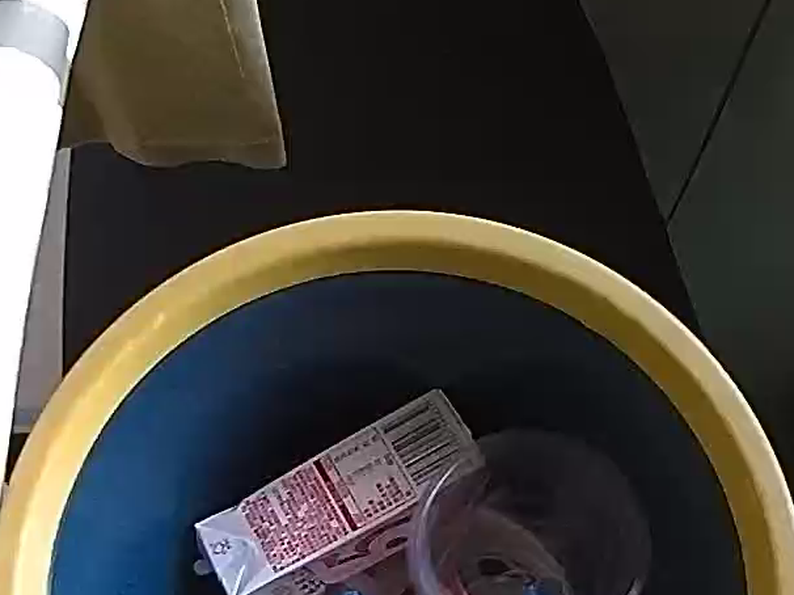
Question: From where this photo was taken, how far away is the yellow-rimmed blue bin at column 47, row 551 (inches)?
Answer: 8.5 inches.

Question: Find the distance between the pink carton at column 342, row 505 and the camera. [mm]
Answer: Its depth is about 302 millimetres.

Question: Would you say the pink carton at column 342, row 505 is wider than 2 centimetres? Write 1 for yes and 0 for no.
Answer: 1

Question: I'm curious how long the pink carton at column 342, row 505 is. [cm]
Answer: Roughly 11.0 centimetres at its longest.

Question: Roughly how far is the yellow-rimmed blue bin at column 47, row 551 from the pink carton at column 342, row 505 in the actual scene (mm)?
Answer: Somewhere around 117 millimetres.

